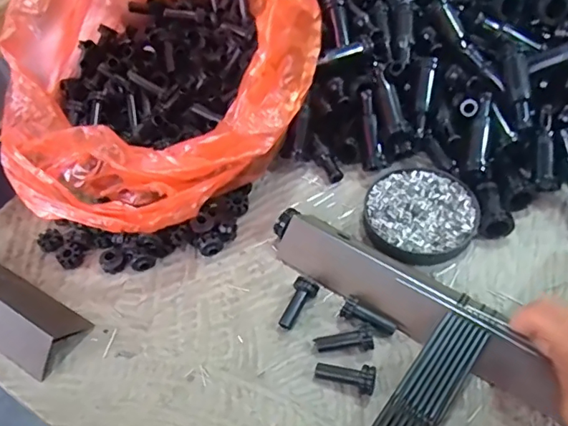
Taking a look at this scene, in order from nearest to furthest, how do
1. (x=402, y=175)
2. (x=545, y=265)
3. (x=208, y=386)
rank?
1. (x=208, y=386)
2. (x=545, y=265)
3. (x=402, y=175)

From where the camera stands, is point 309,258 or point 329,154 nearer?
point 309,258

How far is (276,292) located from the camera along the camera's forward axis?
0.377 metres

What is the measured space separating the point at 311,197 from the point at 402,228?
8.0 cm

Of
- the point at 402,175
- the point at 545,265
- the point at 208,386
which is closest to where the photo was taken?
the point at 208,386

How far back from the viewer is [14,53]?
39.9cm

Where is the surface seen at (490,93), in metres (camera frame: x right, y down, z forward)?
(0.164, -0.095, 0.417)

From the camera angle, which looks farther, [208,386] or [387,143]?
[387,143]

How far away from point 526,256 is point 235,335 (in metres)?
0.222

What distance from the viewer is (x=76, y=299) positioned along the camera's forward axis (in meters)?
0.387

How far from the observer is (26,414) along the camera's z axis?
121.5 cm

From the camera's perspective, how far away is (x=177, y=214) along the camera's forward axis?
35.6 centimetres

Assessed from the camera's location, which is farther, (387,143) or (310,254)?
(387,143)

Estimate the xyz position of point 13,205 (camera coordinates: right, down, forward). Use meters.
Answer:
(-0.238, -0.007, 0.450)

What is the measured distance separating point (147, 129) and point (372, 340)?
24.8 cm

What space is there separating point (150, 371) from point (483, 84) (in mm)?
336

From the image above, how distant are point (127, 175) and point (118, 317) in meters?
0.104

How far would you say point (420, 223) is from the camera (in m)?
0.400

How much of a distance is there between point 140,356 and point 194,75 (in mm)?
257

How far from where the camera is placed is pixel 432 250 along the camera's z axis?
378 mm

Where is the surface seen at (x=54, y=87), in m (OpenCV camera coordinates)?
(-0.198, -0.108, 0.448)

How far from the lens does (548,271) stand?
14.79 inches

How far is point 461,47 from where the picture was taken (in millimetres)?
441
